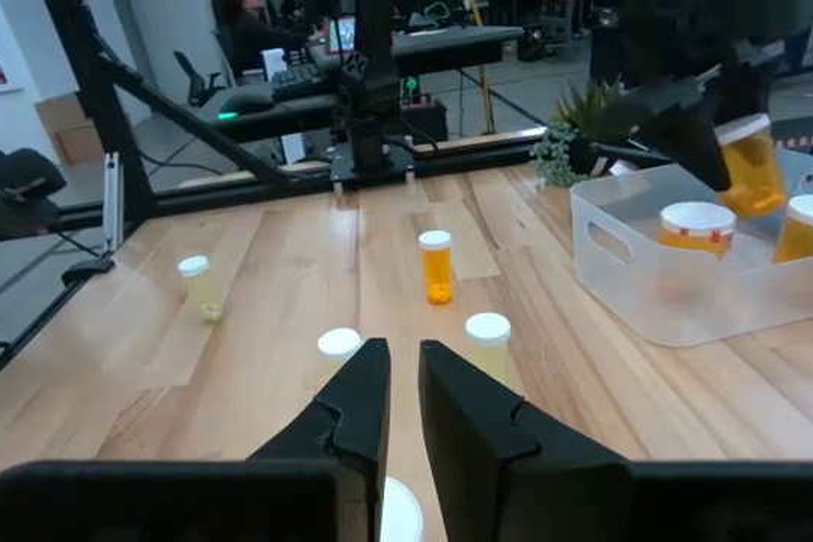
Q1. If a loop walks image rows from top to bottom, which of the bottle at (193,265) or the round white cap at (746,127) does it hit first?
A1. The round white cap

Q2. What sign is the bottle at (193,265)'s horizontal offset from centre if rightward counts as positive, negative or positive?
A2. Negative

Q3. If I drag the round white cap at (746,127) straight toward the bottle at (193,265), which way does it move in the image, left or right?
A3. Left

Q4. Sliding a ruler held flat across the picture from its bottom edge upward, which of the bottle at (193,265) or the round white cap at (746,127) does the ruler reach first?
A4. The bottle

